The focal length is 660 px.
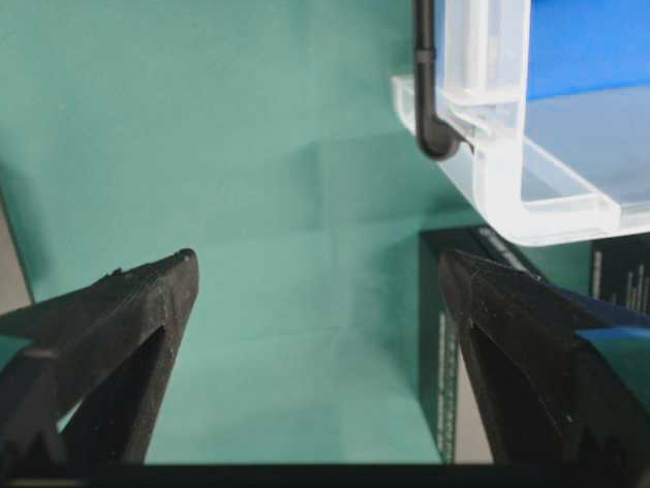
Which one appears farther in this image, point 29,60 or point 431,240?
point 431,240

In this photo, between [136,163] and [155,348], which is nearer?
[155,348]

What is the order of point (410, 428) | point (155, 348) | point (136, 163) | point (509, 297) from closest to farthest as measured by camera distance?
point (509, 297) < point (155, 348) < point (136, 163) < point (410, 428)

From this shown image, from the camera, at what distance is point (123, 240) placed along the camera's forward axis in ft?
1.32

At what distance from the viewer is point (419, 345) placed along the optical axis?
1.531 feet

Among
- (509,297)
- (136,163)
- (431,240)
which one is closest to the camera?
(509,297)

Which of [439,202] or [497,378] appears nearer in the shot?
[497,378]

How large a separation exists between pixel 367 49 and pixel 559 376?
31.0 centimetres

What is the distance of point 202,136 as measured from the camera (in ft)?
1.26

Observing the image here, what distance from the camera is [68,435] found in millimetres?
126

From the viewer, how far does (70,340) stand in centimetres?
10.1

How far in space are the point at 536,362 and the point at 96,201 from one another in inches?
13.11

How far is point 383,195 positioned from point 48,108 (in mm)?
204

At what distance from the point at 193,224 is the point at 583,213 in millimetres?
234

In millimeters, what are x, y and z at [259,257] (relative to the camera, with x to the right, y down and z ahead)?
(-42, 9, 422)

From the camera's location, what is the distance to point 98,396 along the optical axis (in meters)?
0.13

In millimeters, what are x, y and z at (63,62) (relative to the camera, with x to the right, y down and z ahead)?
(-142, -99, 354)

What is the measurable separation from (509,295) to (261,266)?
31.1 cm

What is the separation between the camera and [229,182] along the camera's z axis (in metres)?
0.40

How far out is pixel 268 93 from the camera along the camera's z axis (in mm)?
379

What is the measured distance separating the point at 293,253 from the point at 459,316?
11.05 inches

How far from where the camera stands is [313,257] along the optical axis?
42.8 centimetres

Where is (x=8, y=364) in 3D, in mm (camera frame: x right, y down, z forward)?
(-45, 17, 93)
